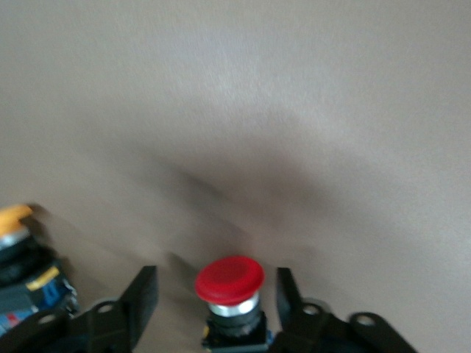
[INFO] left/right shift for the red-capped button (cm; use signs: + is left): -0.7
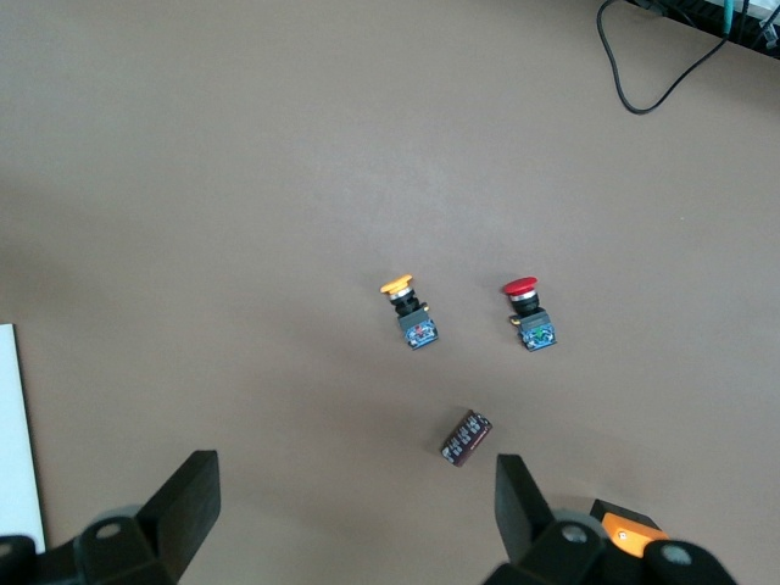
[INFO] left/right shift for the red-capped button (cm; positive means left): -15.3
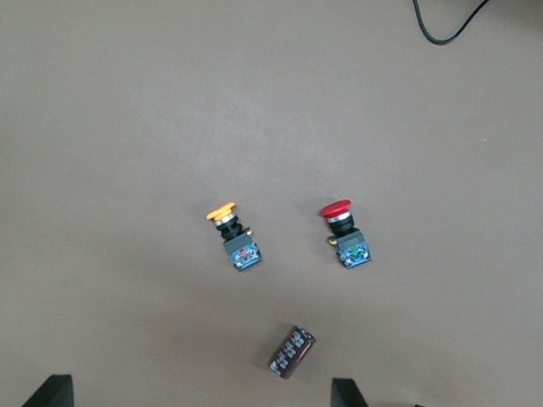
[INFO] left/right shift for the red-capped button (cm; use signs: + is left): -13.7
